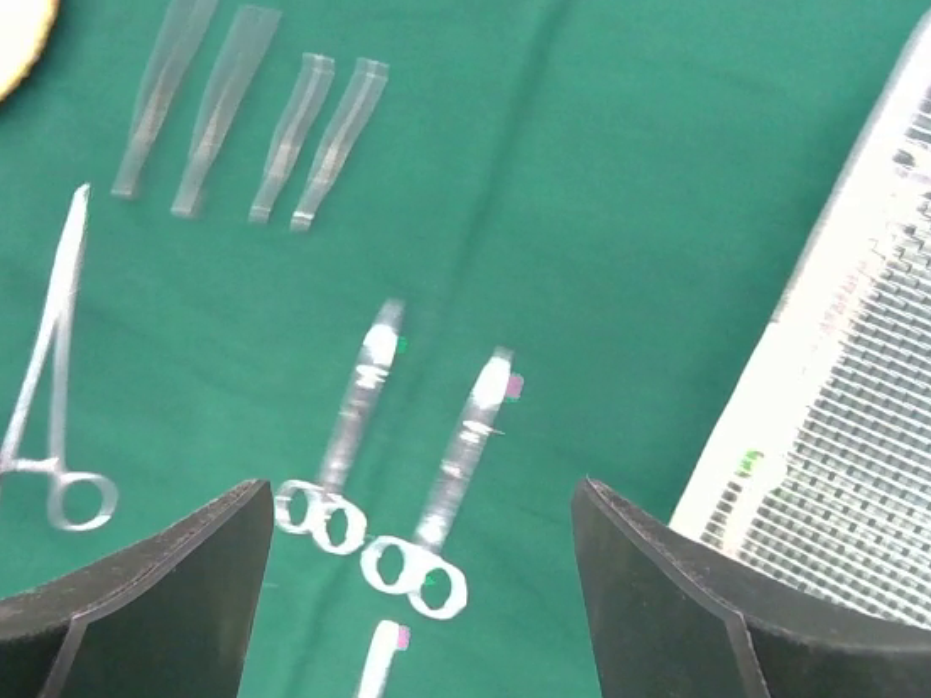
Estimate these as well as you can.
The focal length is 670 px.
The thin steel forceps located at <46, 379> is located 38 centimeters from the end effector's fingertips.
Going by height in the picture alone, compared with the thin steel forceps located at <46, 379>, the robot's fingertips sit lower.
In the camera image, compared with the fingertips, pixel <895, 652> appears lower.
